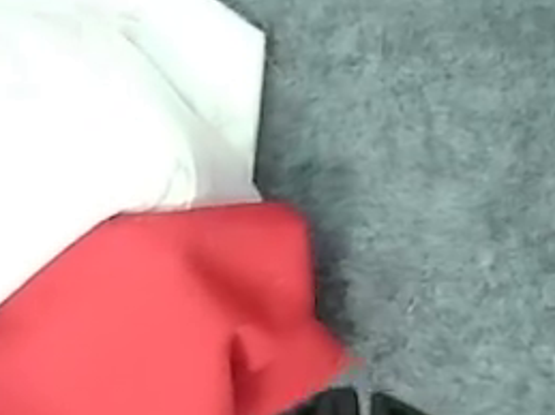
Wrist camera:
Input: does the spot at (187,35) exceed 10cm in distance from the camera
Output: yes
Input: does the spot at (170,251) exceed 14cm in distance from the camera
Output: yes
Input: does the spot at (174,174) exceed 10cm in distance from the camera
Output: yes
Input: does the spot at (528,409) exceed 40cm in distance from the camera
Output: no
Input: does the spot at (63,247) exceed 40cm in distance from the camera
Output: no
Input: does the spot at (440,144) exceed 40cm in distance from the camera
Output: no
